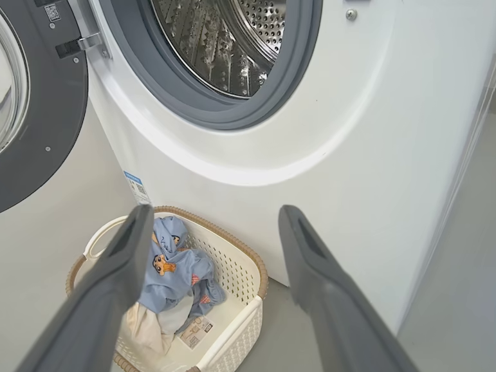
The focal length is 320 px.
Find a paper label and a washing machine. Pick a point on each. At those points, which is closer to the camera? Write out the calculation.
Paper label: at (201, 326), depth ≈ 49.6 cm
Washing machine: at (227, 122), depth ≈ 40.5 cm
Compare the depths: 40.5 < 49.6
Answer: washing machine
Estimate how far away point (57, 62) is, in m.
0.454
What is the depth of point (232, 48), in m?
0.565
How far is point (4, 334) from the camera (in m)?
0.553
